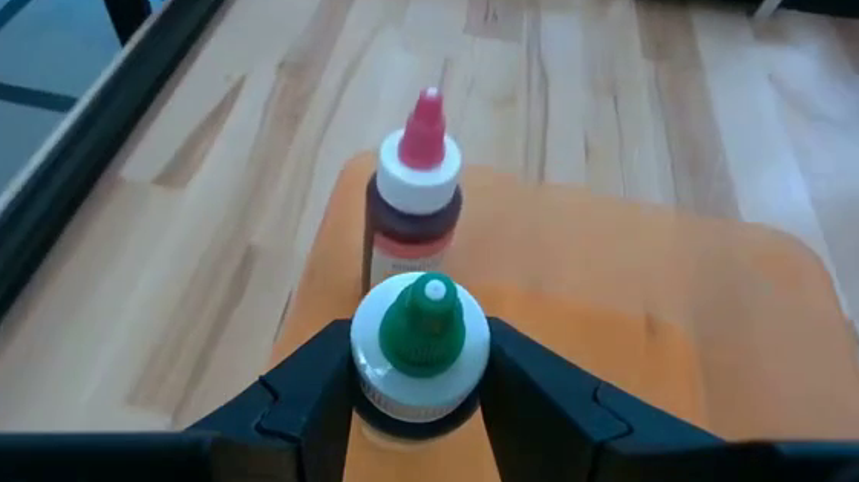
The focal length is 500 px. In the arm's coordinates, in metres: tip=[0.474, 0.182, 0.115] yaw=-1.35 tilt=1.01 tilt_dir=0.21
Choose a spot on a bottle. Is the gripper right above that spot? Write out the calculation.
Bottle: at (412, 184)
Going straight down, the gripper lands at: (395, 476)
Gap right in the picture ≈ 0.003 m
Gap up in the picture ≈ 0.064 m
Picture right, in the arm's axes = (cos(yaw), sin(yaw)) = (cos(-1.35), sin(-1.35)) = (0.219, -0.976)
Picture up, in the arm's axes = (-sin(yaw), cos(yaw)) = (0.976, 0.219)
Move = gap right * picture right + gap up * picture up = 0.003 * (0.219, -0.976) + 0.064 * (0.976, 0.219) = (0.063, 0.011) m
Target = tip + move = (0.474, 0.182) + (0.063, 0.011) = (0.537, 0.193) m
Distance to move = sqrt(0.063^2 + 0.011^2) = 0.064 m
Lined up (within 0.02 m)? 0.064 >= 0.02, so no
